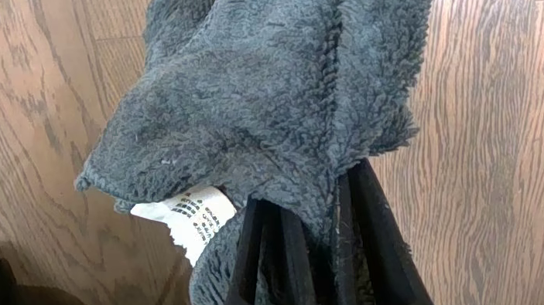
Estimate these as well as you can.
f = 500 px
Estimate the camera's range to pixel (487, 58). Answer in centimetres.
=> 40.9 centimetres
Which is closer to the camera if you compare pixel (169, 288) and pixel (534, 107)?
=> pixel (534, 107)
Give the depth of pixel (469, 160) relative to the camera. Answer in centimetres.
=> 44.1 centimetres
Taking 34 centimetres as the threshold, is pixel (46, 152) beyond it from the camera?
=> yes
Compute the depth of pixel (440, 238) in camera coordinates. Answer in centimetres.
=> 47.1 centimetres
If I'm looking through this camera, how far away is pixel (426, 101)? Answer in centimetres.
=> 42.4 centimetres
